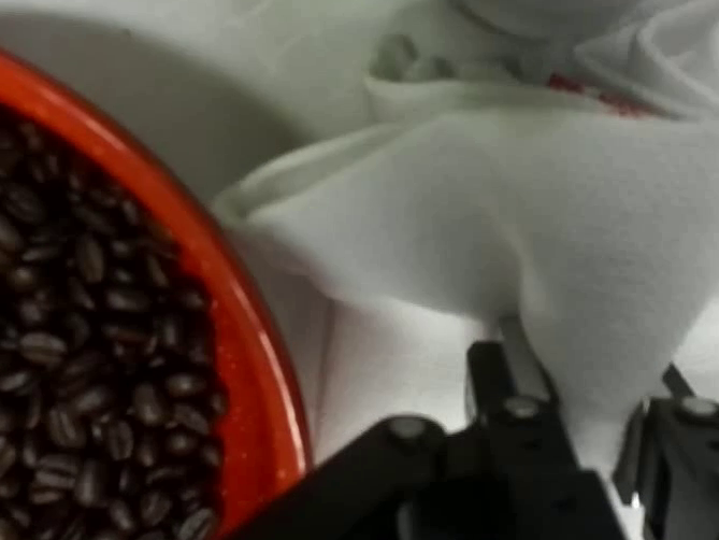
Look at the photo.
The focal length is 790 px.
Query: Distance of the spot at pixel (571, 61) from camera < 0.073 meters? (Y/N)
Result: N
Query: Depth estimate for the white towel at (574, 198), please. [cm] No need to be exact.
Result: 14 centimeters, roughly.
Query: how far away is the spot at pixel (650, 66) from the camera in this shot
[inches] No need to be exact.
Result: It's 6 inches away.
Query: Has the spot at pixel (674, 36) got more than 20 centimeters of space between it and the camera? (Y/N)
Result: N
